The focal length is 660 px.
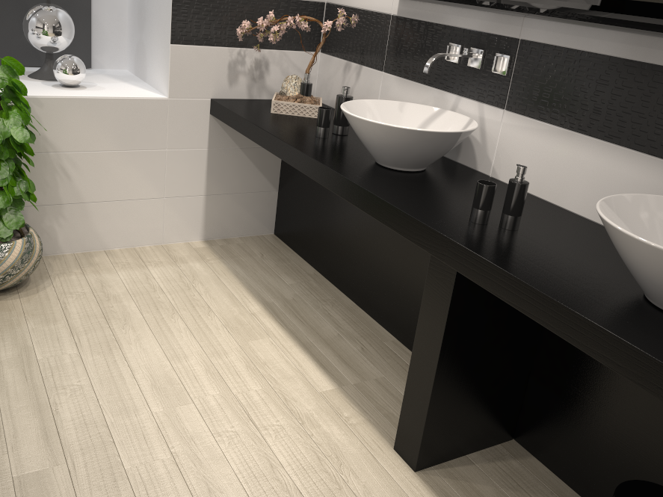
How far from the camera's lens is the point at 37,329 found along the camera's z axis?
2814mm

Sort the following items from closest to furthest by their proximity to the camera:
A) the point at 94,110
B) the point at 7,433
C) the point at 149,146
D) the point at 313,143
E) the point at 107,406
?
the point at 7,433 < the point at 107,406 < the point at 313,143 < the point at 94,110 < the point at 149,146

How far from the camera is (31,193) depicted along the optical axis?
10.0 feet

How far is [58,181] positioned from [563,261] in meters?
2.51

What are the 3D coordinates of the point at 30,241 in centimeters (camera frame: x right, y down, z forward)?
(-139, -3, 302)

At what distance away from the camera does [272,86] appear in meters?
3.74

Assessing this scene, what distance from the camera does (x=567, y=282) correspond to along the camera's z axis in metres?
1.82

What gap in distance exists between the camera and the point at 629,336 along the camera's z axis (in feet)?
5.15

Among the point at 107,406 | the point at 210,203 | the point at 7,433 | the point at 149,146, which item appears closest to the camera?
the point at 7,433

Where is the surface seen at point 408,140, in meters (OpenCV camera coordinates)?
(0.29, -0.40, 2.48)

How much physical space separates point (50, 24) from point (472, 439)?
287 centimetres

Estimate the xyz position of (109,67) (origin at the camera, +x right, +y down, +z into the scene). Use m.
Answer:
(-1.38, -1.13, 4.05)

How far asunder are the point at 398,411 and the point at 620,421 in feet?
2.65

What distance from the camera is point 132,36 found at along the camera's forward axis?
392cm

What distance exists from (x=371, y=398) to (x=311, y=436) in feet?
1.18

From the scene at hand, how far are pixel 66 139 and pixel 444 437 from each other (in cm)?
230

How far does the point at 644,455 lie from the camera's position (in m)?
2.08

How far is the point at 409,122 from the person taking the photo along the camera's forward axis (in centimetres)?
289

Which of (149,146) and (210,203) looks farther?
(210,203)

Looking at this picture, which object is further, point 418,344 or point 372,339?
point 372,339

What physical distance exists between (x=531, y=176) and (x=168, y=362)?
1626 mm

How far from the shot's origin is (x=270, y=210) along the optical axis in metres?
4.06

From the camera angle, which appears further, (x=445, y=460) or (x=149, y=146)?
(x=149, y=146)
